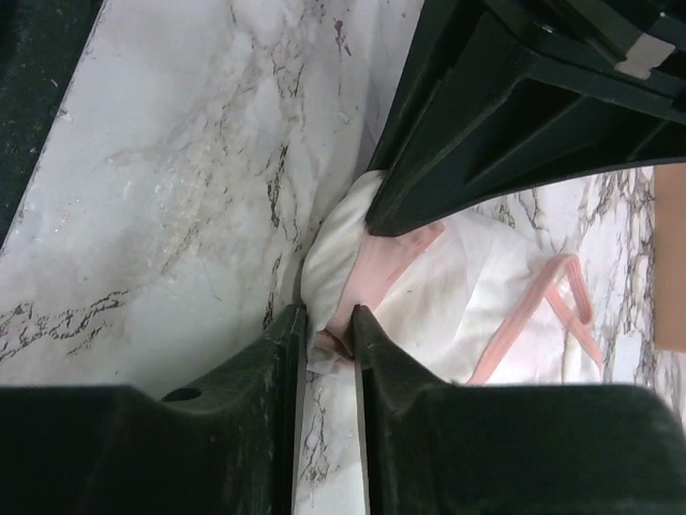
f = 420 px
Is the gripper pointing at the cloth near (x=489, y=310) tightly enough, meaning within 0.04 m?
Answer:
No.
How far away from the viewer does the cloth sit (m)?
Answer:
Around 0.202 m.
